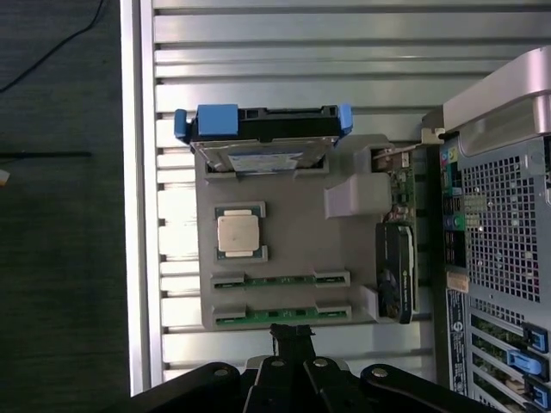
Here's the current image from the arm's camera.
The computer case at [500, 215] vs the grey tray at [207, 257]: is the first one farther from the camera? Write 1 for yes and 0 for no.

0

Say whether the spot at [417, 69] sits closer to the lens than the hard drive at [263, 138] does. Write 1 for yes and 0 for no.

0

Measure how far the ram at [281, 316] and the CPU at [239, 231] are from each other. Round it. Spell it out.

ten centimetres

Which of the spot at [21, 226] and the spot at [384, 224] is at the front, depth-wise?

the spot at [384, 224]

Estimate depth: the CPU at [239, 231]. Round it. Spell it out.

thirty-six centimetres

How far back from the lens is the spot at [286, 65]? Round it. Spell it out.

thirty-nine centimetres

